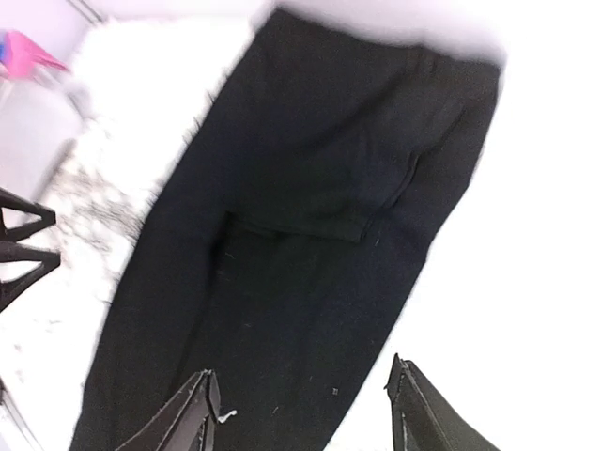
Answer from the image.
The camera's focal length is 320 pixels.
| fingertip plane to the black garment at (295, 220) | 198 millimetres. |
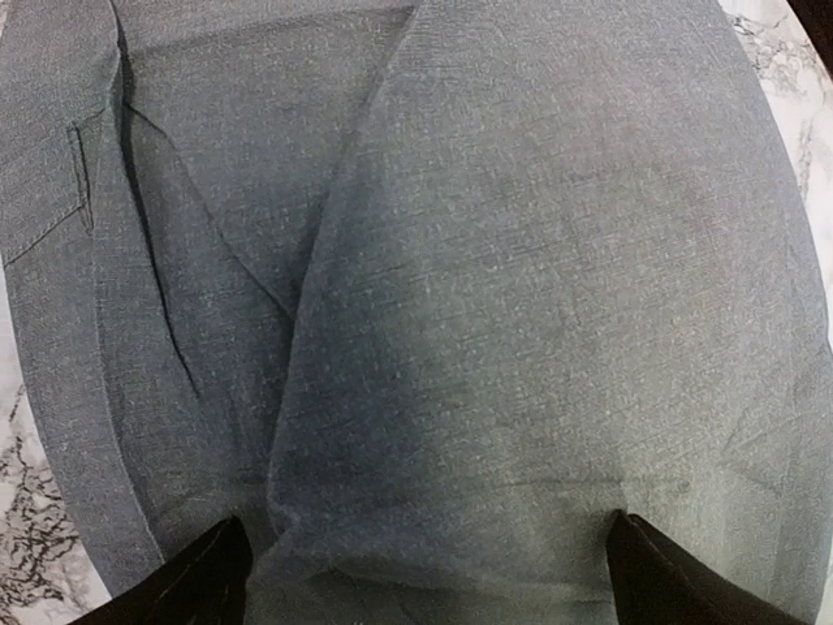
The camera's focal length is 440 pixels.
| fingertip plane to the grey cloth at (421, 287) | 37 millimetres. |
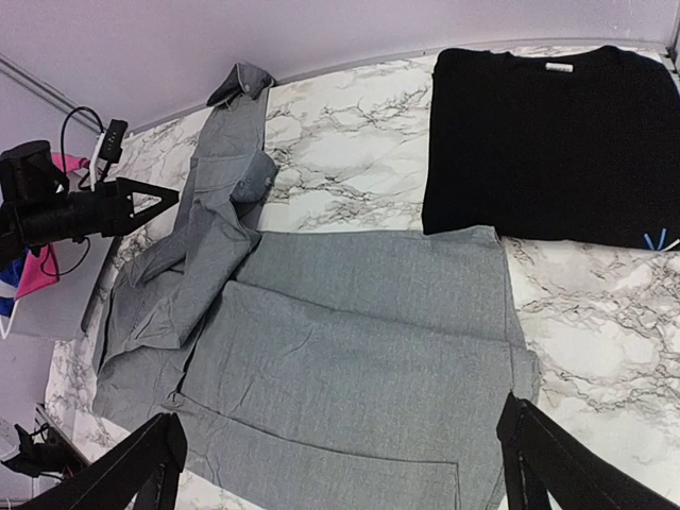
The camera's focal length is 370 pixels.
| fingertip plane to the grey cloth at (341, 376) | 198 millimetres. |
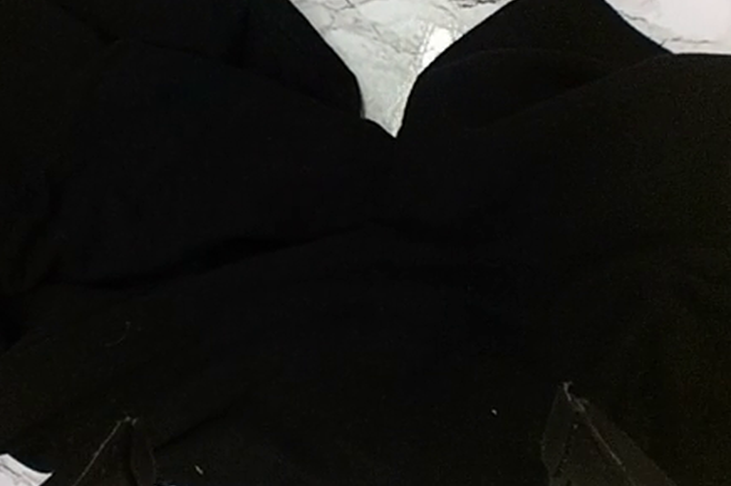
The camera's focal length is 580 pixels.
| fingertip plane to the black garment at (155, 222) | 112 millimetres. |
